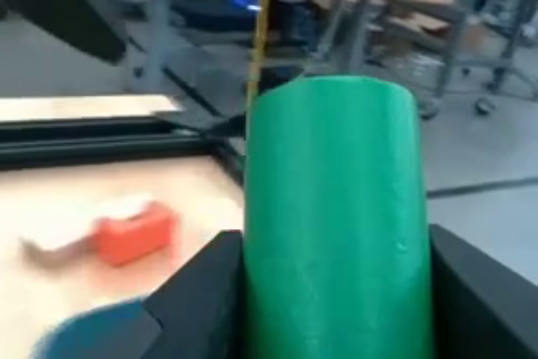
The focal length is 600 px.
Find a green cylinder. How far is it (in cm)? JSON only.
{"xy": [339, 352], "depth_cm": 7.8}
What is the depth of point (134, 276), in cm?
44.6
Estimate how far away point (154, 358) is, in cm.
6.1
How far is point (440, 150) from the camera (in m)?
3.156
